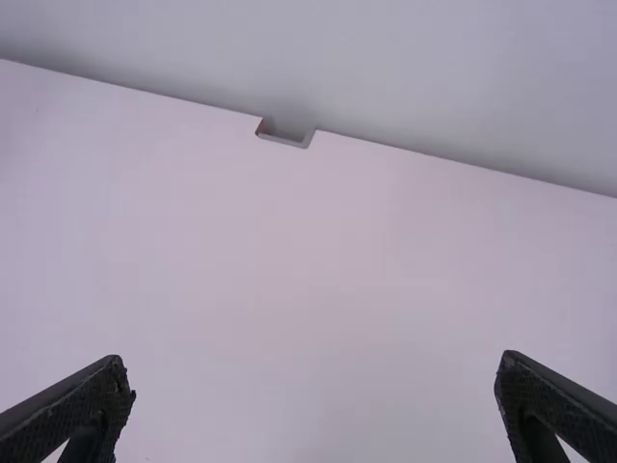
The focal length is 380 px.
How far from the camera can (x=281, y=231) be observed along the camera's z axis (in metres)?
0.366

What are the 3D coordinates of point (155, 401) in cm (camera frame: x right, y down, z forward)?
(-12.1, 13.0, 29.4)

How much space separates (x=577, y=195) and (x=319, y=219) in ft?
0.861

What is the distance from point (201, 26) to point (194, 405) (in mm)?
368

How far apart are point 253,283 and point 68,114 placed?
0.329m

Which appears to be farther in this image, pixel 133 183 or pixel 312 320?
pixel 133 183

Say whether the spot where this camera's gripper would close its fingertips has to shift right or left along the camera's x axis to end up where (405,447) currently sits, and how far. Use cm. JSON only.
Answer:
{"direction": "right", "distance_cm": 6.9}

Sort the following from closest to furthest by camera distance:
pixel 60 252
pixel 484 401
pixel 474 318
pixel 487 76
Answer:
pixel 484 401 → pixel 474 318 → pixel 487 76 → pixel 60 252

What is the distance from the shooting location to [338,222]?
14.55 inches

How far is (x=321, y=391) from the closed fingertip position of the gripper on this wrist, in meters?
0.217

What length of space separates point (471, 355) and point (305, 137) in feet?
0.984

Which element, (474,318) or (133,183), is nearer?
(474,318)

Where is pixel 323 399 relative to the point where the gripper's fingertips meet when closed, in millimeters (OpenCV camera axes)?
(10, 92, 196)

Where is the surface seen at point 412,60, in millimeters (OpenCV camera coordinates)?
(95, -164, 350)

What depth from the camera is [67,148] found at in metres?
0.428

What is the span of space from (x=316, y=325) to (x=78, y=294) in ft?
0.713

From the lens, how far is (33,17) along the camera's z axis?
0.469 meters

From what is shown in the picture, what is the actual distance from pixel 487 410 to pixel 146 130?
441 millimetres

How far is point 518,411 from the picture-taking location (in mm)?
85

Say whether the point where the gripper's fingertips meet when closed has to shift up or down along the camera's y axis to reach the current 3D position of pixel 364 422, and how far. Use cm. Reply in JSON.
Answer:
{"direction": "down", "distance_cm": 10.5}

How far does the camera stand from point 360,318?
32.1cm

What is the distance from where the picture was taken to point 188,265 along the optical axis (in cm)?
35.1

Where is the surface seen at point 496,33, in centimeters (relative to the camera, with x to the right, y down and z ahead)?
(15.3, -16.6, 30.6)

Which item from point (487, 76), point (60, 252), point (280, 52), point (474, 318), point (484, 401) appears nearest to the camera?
point (484, 401)

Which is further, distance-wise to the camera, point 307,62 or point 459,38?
point 307,62

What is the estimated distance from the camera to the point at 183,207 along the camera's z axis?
383 mm

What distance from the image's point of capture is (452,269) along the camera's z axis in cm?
34.1
